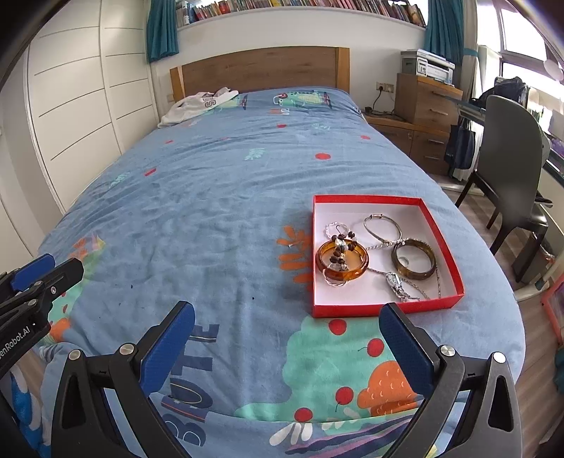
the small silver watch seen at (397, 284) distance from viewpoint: 27 cm
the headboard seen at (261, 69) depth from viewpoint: 138 cm
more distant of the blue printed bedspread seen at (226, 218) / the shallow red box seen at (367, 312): The blue printed bedspread
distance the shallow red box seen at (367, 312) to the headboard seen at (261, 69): 191 cm
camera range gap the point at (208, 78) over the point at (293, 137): 68 cm
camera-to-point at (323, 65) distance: 133 cm
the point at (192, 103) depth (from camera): 125 cm
